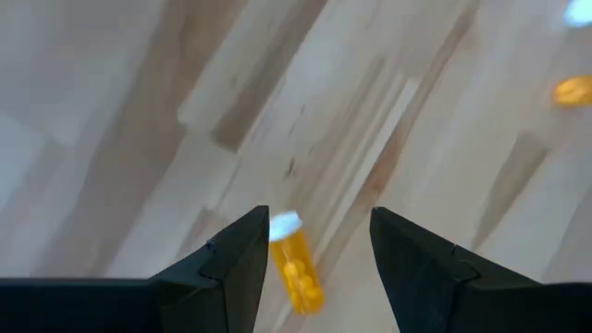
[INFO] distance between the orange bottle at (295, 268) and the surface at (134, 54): 0.168m
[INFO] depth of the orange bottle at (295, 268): 0.192m
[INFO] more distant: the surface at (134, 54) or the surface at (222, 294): The surface at (134, 54)
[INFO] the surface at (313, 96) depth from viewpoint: 0.205m
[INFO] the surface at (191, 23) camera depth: 0.188m
